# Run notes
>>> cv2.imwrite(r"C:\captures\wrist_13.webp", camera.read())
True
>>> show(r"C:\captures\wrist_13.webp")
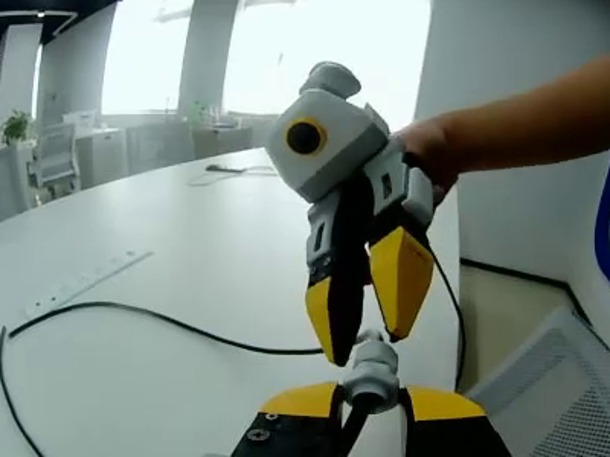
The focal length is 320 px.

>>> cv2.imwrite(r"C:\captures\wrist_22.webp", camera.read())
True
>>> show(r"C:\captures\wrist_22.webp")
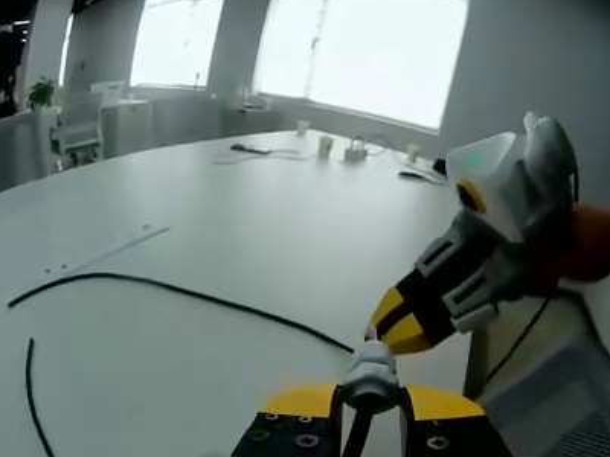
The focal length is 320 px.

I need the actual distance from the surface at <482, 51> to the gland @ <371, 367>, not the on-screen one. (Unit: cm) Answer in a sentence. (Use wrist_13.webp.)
It's about 252.3 centimetres.

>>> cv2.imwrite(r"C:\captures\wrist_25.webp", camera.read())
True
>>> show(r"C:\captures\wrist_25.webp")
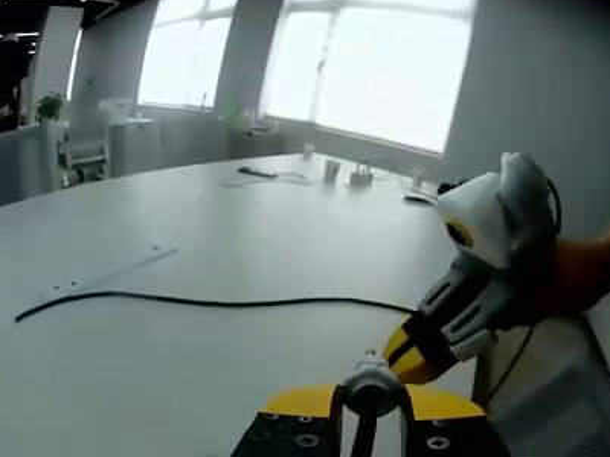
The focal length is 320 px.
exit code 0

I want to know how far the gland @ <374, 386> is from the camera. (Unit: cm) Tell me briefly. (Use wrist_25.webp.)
About 10.7 centimetres.

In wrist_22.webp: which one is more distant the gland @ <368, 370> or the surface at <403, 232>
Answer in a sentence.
That's the surface at <403, 232>.

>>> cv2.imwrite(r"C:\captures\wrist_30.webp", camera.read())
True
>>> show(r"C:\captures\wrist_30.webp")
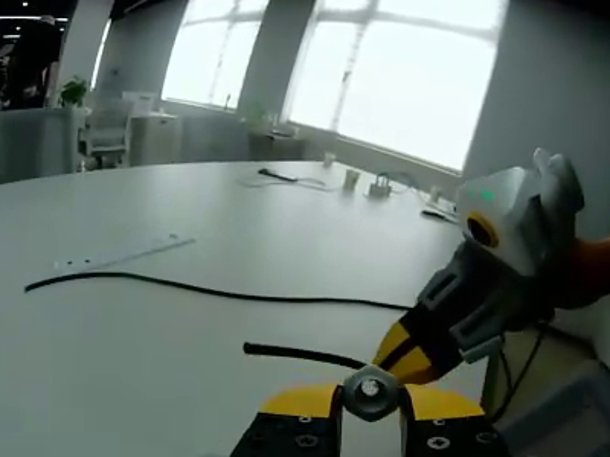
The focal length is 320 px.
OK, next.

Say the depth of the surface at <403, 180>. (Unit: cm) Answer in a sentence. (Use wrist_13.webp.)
I'd estimate 17.1 centimetres.

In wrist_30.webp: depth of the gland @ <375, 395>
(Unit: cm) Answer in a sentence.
Its depth is about 11.2 centimetres.

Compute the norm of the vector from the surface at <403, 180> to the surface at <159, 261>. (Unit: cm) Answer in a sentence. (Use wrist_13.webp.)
I get 53.4 centimetres.

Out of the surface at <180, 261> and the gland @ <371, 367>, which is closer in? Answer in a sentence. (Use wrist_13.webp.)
The gland @ <371, 367> is the nearer one.

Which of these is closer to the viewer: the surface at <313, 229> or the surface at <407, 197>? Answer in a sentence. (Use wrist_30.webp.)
The surface at <313, 229> is closer.

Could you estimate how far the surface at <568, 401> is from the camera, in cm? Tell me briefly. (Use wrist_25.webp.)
Estimated at 19.3 centimetres.

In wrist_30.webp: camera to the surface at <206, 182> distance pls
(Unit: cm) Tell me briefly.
Approximately 107.0 centimetres.

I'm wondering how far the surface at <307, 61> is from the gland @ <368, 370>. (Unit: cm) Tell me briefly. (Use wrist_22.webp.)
~300.1 centimetres

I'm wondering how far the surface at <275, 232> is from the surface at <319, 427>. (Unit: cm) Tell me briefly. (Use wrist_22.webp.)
58.4 centimetres

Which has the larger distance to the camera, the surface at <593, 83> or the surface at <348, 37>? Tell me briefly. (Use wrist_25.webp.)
Probably the surface at <348, 37>.

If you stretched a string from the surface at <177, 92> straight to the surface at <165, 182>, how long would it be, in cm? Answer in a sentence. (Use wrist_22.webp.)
They're about 329.1 centimetres apart.

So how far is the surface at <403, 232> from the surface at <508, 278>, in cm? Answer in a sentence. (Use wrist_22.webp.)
My estimate is 58.7 centimetres.

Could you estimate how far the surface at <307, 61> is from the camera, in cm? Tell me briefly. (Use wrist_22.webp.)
266.8 centimetres from the camera.

